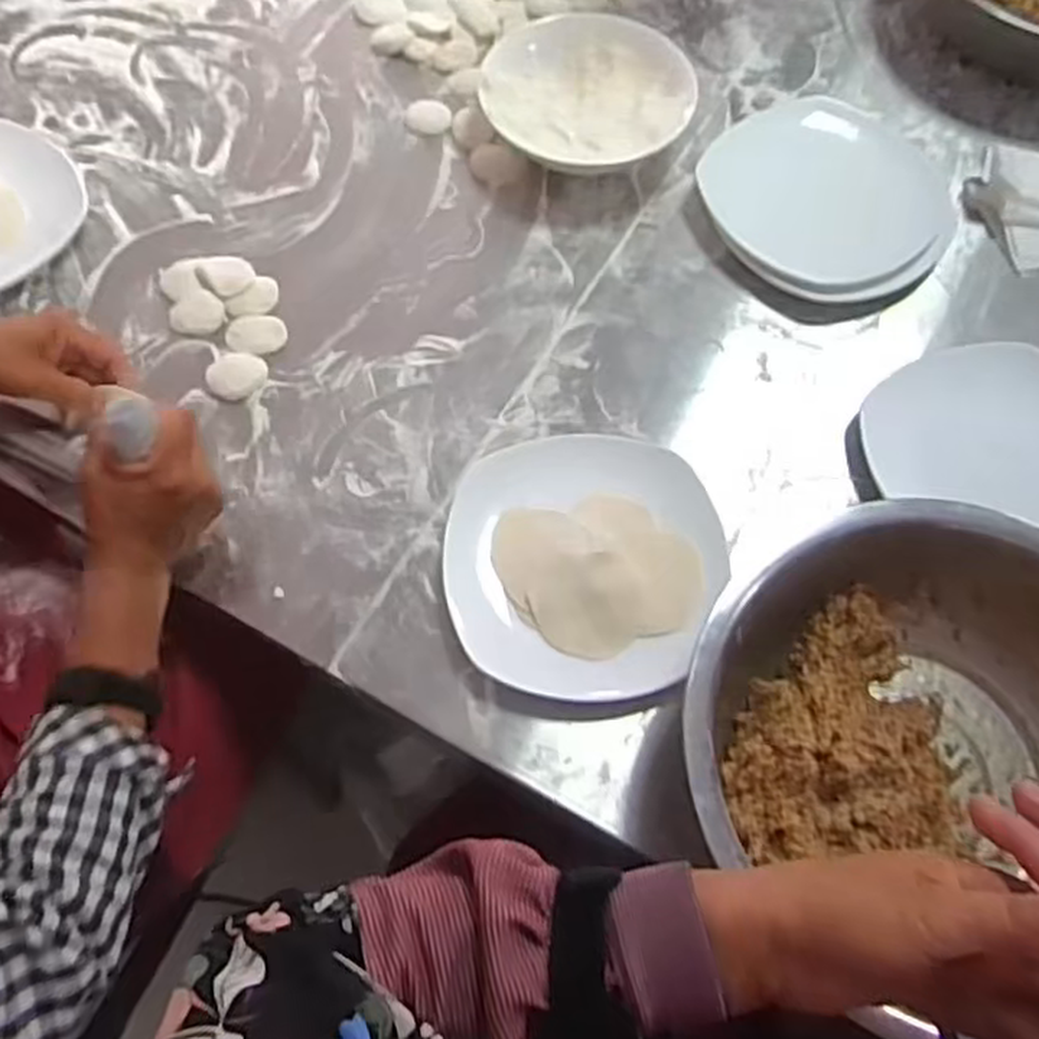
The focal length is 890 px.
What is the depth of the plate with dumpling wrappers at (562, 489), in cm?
58.5
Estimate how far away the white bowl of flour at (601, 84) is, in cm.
74.3
